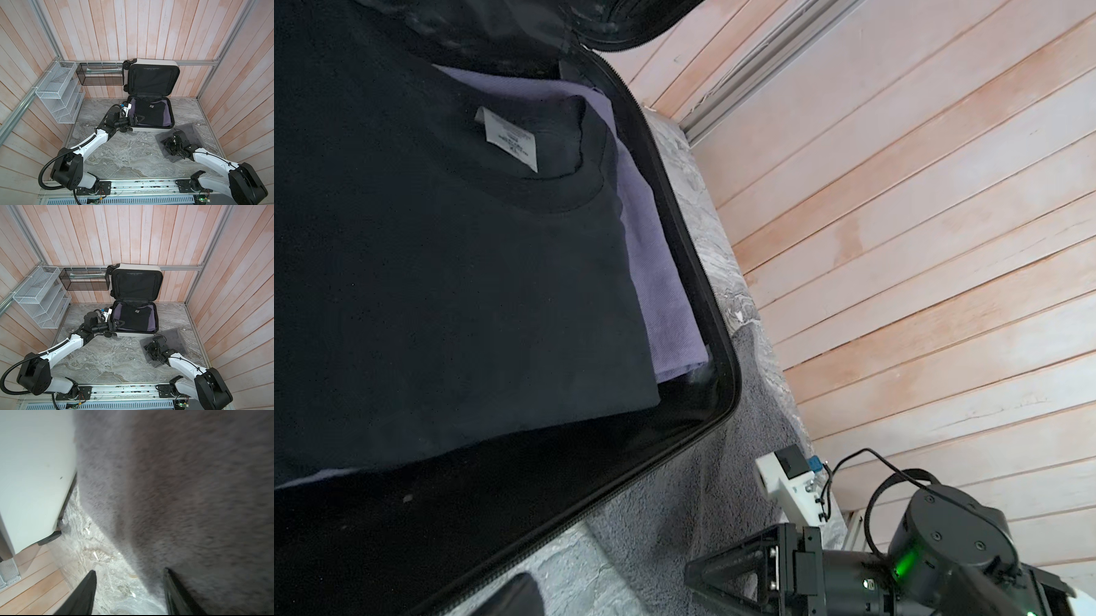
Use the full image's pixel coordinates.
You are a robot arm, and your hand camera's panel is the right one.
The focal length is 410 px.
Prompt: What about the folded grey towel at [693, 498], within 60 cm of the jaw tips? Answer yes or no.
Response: Yes

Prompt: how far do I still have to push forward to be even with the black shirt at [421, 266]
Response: Roughly 13.3 cm

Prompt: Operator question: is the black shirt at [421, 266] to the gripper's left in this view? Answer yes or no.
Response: Yes

